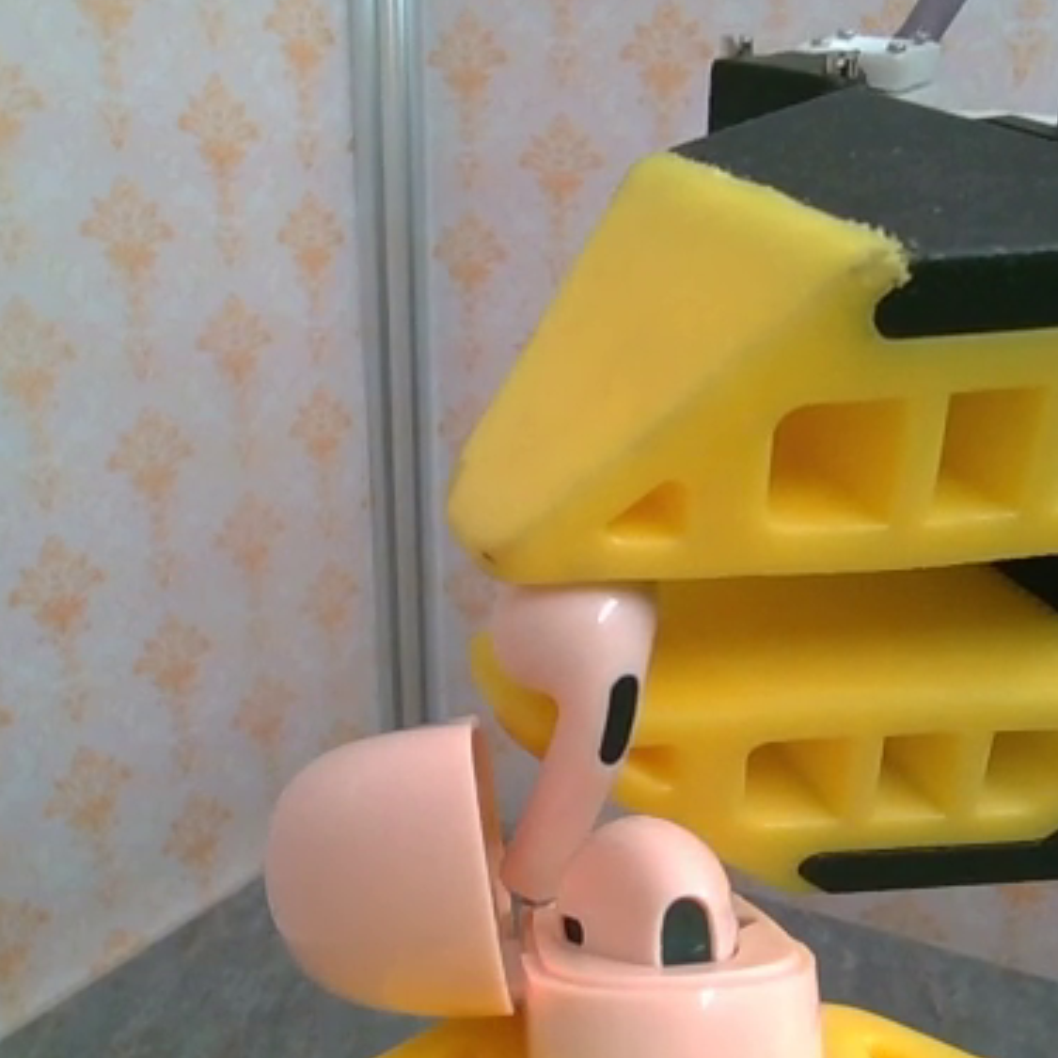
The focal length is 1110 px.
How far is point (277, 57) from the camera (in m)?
0.673
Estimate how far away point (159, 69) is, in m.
0.601
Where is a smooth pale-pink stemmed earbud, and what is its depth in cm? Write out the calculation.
Position in the image: (565, 644)
Edges: (572, 588), (572, 853)
Size in pixels = 853 - 588 = 265 px
Physical size ≈ 2.1 cm
Distance = focal length * physical size / size in pixels = 1110 * 2.1 / 265 = 8.8 cm
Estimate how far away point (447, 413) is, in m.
0.810
